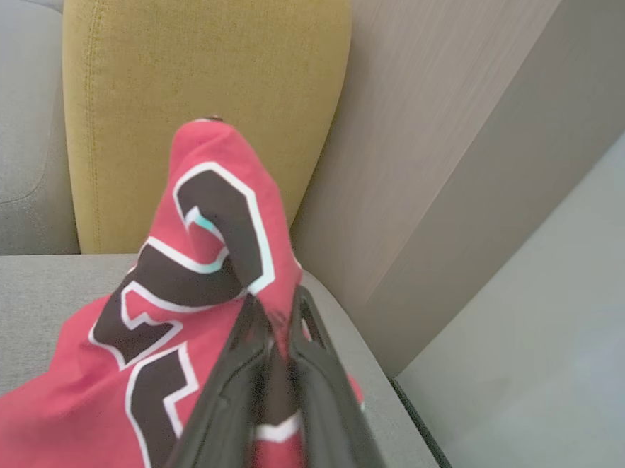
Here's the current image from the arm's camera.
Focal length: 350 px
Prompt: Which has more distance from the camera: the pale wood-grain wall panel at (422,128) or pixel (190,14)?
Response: the pale wood-grain wall panel at (422,128)

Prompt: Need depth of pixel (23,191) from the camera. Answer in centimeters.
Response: 41.7 cm

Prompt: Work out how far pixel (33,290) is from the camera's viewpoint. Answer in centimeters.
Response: 27.0 cm

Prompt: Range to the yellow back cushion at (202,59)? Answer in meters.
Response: 0.341 m

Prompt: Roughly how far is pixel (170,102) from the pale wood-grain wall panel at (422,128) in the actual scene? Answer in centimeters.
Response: 25.8 cm

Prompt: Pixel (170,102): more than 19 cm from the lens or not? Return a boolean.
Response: true

